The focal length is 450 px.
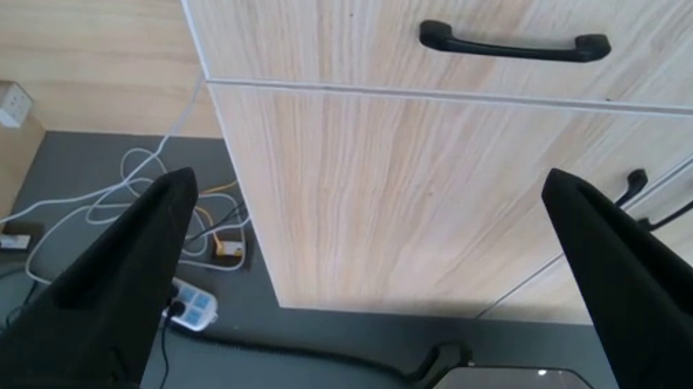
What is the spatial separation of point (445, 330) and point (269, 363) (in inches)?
15.46

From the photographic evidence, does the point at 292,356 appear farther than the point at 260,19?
Yes

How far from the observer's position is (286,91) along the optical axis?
37.9 cm

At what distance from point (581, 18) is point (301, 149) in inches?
10.11

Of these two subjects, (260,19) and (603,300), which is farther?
(260,19)

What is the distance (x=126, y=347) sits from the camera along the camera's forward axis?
90 mm

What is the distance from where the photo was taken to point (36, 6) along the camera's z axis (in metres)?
0.867

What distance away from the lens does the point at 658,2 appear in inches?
11.60

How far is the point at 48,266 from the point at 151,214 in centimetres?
113.0

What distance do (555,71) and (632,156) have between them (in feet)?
0.526

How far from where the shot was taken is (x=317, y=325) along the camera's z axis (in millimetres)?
1017

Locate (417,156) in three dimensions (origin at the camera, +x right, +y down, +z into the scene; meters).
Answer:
(0.070, -0.037, 0.457)

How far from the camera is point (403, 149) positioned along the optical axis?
44.8 centimetres

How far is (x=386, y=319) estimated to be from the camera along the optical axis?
1031 mm

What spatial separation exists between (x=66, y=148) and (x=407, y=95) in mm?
1085

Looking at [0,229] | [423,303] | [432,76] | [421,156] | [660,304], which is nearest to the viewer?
[660,304]

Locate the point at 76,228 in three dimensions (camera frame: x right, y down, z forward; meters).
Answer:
(-0.630, 0.079, 1.071)

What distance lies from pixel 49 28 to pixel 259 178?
2.324 ft

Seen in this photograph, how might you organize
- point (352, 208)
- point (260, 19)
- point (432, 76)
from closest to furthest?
point (260, 19) → point (432, 76) → point (352, 208)

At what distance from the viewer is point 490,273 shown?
0.746m

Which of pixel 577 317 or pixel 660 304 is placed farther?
pixel 577 317

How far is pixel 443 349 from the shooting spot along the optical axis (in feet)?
3.213

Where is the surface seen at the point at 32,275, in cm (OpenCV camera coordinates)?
(-70.2, 18.2, 102.3)
